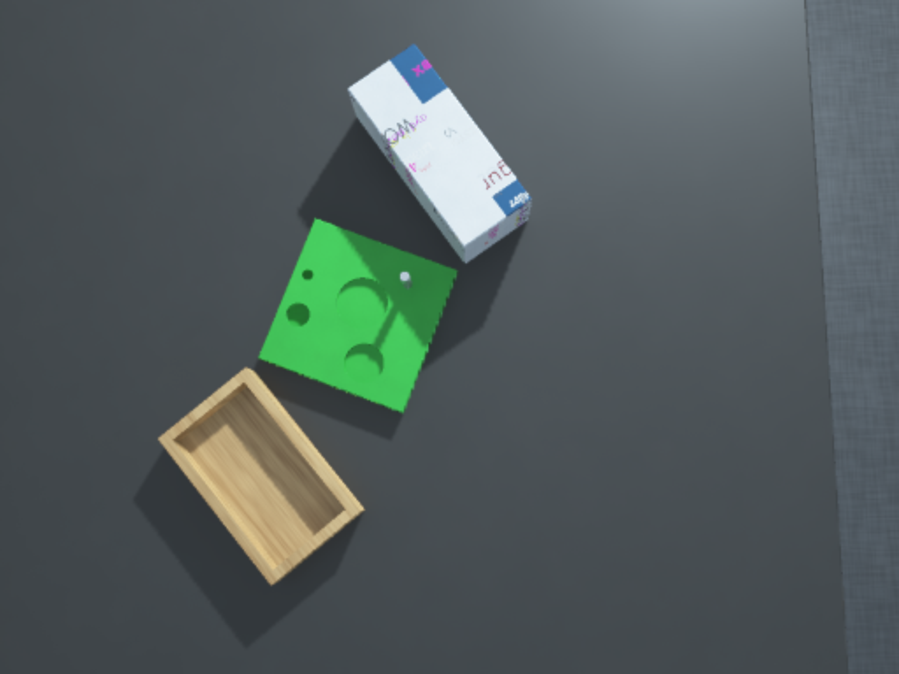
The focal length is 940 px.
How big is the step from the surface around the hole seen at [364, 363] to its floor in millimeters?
4

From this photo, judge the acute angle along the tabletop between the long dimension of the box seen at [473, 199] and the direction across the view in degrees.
55

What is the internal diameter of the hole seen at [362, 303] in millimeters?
32

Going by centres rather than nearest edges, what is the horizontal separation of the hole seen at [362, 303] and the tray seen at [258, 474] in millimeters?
119

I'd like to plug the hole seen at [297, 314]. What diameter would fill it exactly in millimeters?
15

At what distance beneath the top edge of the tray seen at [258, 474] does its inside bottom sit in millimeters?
14

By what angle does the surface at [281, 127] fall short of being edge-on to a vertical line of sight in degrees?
90

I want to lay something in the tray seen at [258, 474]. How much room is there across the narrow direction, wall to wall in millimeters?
54

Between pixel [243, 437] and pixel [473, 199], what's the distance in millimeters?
199

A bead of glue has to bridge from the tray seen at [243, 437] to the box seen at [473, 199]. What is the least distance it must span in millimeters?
143

